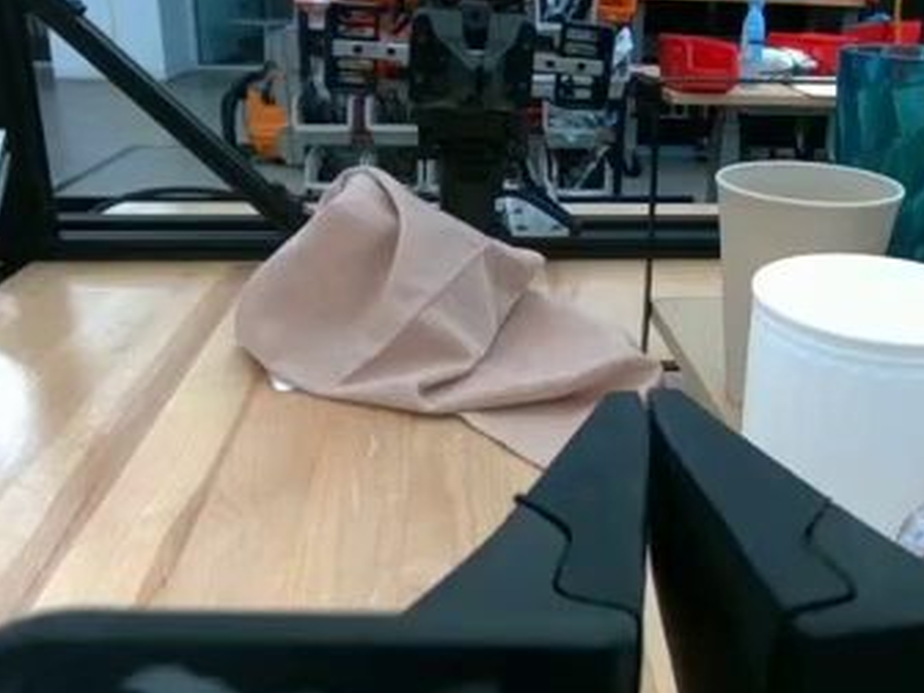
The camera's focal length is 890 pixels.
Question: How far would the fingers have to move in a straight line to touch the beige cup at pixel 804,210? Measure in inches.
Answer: approx. 10.5 in

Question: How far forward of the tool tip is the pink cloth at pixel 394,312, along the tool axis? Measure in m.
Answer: approx. 0.372 m

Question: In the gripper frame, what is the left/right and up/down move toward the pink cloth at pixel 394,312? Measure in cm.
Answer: left: 10.2 cm; down: 14.4 cm

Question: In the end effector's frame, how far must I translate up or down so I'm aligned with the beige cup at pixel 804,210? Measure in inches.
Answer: down: 1.8 in

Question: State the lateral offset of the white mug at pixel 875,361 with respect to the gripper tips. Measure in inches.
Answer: right: 3.3 in

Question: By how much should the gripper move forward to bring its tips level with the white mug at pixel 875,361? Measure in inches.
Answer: approx. 5.6 in

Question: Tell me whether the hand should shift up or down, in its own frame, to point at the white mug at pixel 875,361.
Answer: down

